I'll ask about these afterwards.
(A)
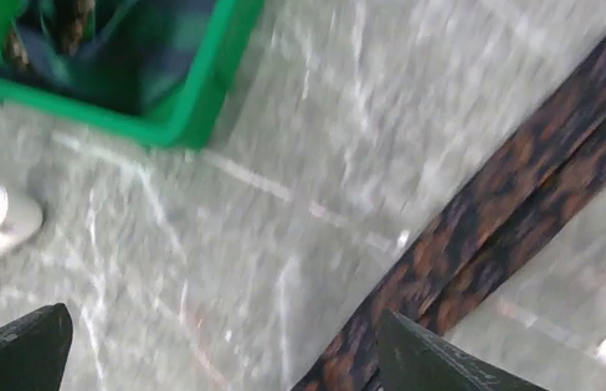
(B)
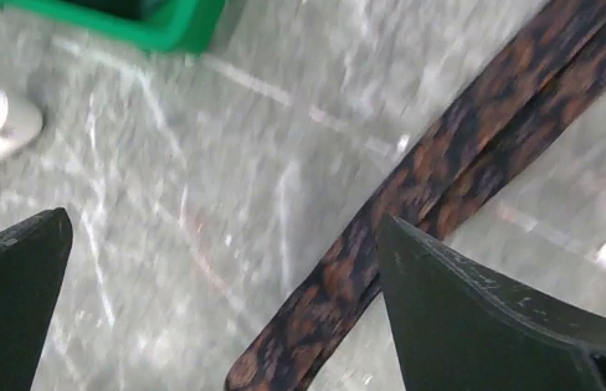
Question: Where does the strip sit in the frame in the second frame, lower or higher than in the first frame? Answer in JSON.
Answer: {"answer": "higher"}

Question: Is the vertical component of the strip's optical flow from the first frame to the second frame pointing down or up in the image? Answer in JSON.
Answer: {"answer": "up"}

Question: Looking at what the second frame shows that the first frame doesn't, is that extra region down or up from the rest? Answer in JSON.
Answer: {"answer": "down"}

